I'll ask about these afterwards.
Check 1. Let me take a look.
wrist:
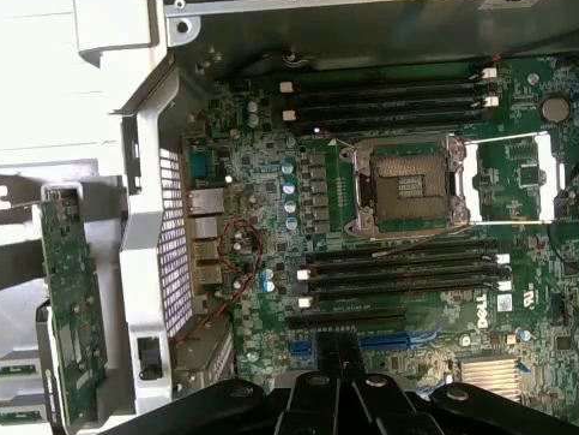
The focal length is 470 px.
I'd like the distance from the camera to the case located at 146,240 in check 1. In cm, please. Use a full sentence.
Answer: The distance from the camera to the case located at 146,240 in check 1 comes out to 21.2 centimeters.
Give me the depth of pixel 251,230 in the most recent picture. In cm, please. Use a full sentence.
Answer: Pixel 251,230 in the most recent picture sits 35.8 centimeters from the camera.
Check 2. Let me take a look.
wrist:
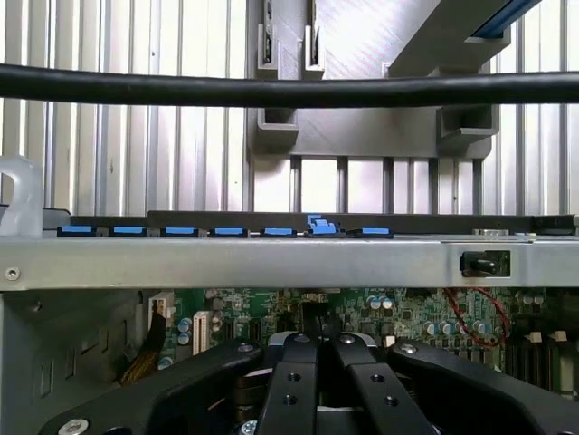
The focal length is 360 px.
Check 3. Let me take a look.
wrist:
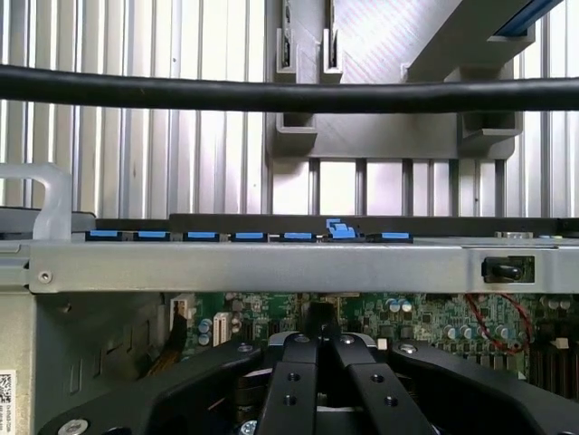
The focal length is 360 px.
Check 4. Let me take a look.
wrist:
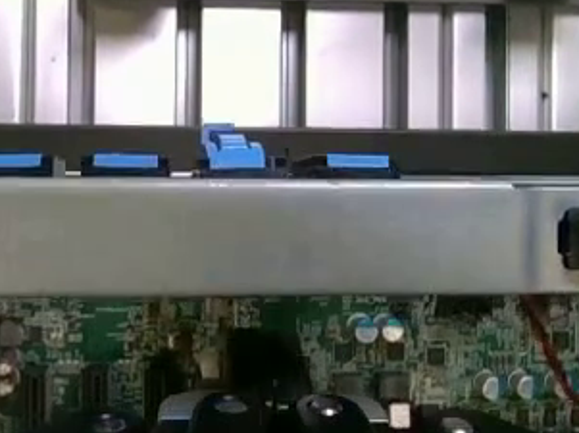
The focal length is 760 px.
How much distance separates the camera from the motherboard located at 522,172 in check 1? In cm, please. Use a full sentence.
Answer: The depth at the motherboard located at 522,172 in check 1 is 35.1 centimeters.
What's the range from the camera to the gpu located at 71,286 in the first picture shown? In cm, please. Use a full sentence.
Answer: From the look of it, the gpu located at 71,286 in the first picture shown is 32.4 centimeters from the camera.
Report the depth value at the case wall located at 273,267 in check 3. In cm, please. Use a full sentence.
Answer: Seen from the camera, the case wall located at 273,267 in check 3 lies at a depth of 12.5 centimeters.
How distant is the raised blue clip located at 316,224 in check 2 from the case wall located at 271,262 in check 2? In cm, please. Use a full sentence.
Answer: The segment joining the case wall located at 271,262 in check 2 and the raised blue clip located at 316,224 in check 2 has a length of 4.6 centimeters.
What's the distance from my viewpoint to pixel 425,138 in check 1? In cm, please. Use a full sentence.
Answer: In camera coordinates, pixel 425,138 in check 1 has a depth of 35.2 centimeters.
